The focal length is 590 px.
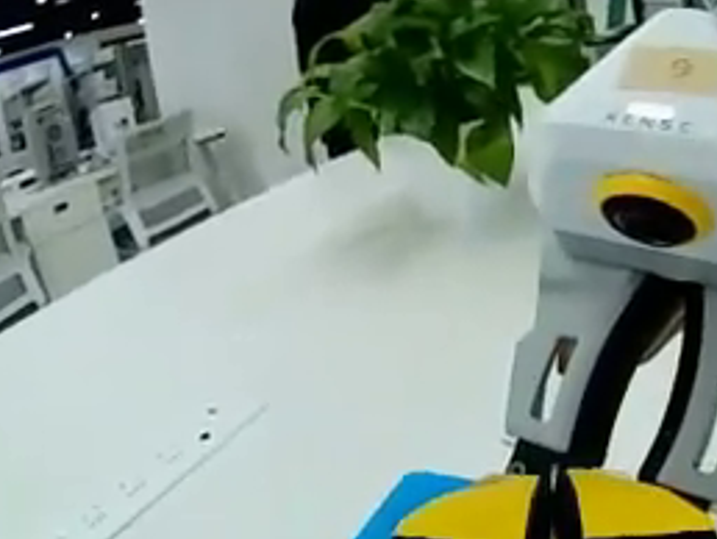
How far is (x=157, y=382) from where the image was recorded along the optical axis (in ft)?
1.815

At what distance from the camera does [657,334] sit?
6.34 inches

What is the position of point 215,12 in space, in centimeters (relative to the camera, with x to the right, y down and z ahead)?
(-88.7, -137.8, 303.2)

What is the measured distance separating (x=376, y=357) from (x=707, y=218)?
402 millimetres

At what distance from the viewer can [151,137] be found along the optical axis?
2683 mm

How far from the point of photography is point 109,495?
1.314 ft

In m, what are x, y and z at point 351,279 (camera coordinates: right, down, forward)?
(-0.008, 0.011, 0.671)

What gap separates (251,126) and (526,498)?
3.215 metres

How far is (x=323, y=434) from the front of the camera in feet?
1.355

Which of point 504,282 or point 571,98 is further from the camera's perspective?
point 504,282

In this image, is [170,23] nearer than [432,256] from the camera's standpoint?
No

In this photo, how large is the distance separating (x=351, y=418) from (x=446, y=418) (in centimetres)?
7.3

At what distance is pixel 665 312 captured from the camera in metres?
0.158

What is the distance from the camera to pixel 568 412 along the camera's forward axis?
157 mm

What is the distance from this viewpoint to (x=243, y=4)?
2991 mm

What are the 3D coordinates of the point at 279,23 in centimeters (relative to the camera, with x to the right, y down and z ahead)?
(-52.2, -136.7, 316.2)

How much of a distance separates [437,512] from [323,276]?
60.2cm

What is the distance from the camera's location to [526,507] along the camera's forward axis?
3.83 inches

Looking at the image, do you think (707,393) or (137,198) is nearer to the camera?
(707,393)

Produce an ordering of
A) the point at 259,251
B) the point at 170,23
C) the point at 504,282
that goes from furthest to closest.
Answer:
the point at 170,23, the point at 259,251, the point at 504,282

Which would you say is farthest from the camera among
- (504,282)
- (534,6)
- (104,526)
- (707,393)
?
(534,6)

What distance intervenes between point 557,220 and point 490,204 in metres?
0.657

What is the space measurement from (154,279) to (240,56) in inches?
96.70
